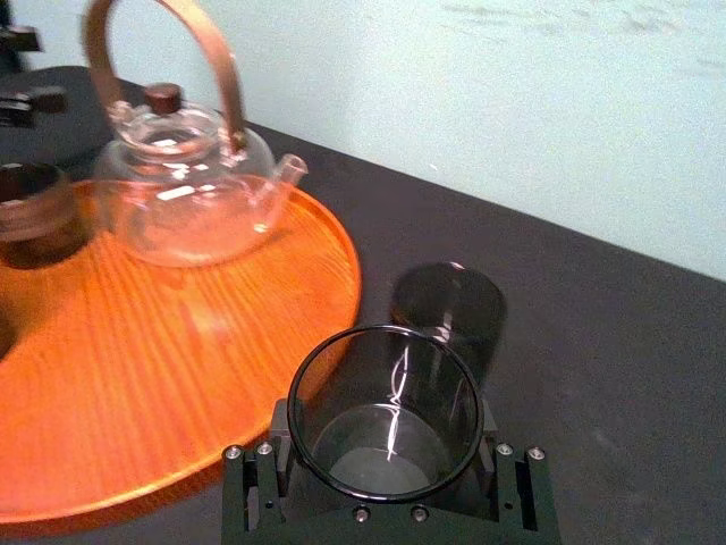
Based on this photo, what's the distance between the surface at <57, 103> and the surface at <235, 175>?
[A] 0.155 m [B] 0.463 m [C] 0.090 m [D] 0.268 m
A
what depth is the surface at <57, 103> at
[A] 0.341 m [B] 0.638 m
A
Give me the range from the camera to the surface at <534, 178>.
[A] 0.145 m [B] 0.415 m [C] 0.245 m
B
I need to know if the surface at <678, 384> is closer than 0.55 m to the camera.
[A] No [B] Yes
B
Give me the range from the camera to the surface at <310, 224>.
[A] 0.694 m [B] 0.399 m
B
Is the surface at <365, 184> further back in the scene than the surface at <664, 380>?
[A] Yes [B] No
A
